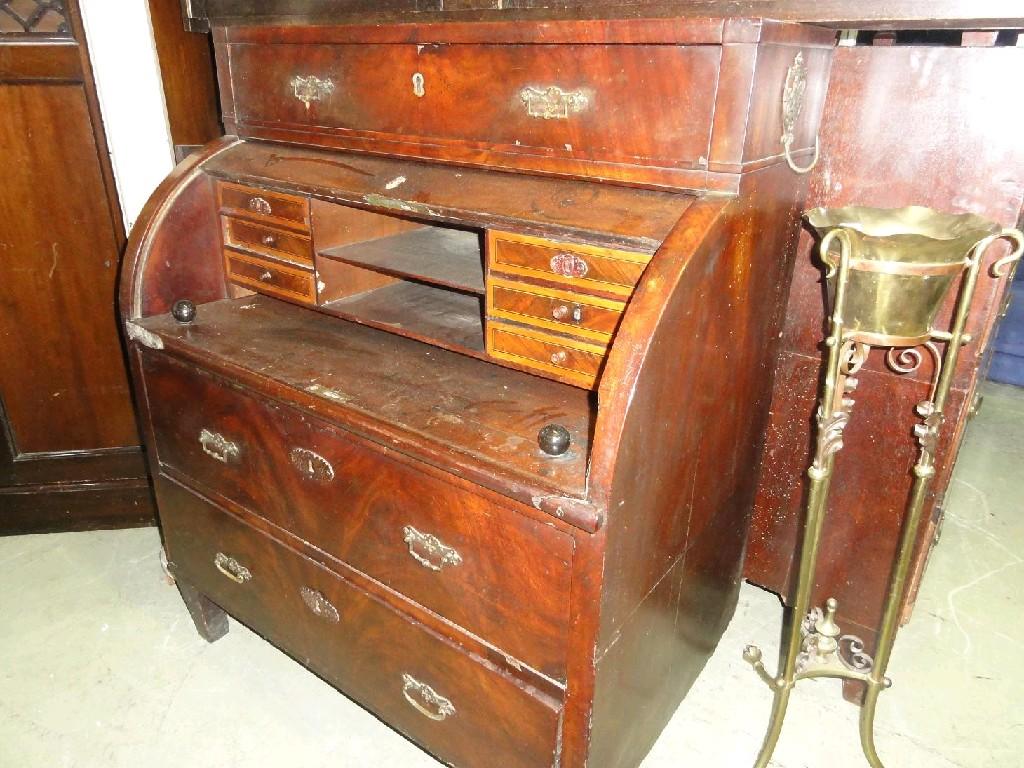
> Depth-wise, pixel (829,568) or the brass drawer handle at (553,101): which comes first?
brass drawer handle at (553,101)
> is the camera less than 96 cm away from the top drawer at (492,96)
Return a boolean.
False
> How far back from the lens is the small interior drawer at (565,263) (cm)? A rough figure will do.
153
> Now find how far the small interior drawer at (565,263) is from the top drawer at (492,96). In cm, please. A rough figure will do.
32
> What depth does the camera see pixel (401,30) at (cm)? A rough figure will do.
167
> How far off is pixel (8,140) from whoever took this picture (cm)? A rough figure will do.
234
